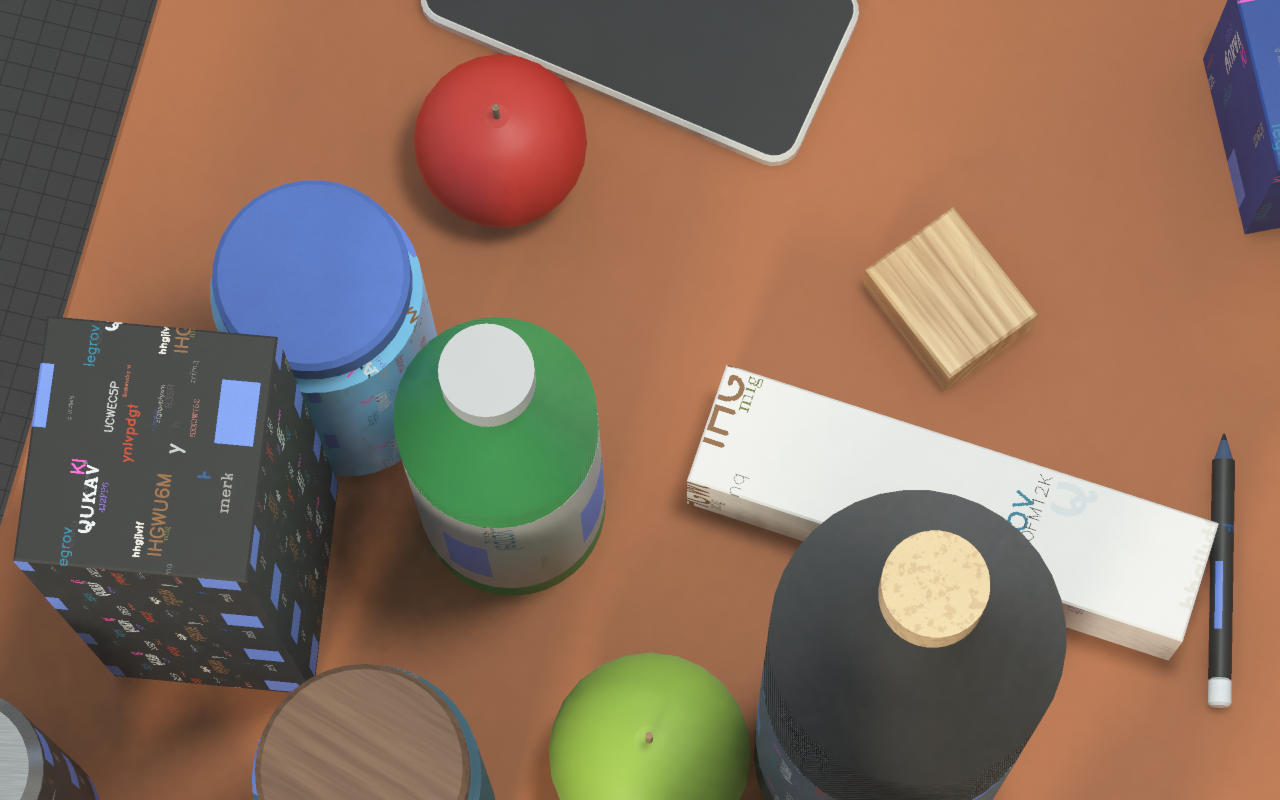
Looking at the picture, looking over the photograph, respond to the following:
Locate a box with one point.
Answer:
(860, 453)

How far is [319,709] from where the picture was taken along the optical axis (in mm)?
1181

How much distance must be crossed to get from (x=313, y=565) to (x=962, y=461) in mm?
231

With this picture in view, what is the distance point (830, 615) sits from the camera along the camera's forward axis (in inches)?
41.90

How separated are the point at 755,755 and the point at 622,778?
0.06 meters

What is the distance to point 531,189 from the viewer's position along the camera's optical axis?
1.32 metres

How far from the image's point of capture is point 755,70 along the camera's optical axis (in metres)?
1.37

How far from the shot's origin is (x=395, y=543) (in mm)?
1340

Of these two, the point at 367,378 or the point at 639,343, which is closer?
the point at 367,378

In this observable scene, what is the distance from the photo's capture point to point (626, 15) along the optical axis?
1379 mm

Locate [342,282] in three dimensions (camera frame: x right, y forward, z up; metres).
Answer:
(-0.097, 1.207, 0.038)

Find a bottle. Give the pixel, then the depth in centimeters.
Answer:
[906, 654], 104.1 centimeters

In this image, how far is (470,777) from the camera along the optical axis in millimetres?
1186

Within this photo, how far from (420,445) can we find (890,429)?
196 mm

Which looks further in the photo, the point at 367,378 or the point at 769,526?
the point at 769,526

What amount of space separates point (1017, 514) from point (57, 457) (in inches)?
13.93

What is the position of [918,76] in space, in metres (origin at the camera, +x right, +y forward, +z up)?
(0.104, 1.381, 0.121)

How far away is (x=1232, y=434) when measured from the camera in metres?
1.35
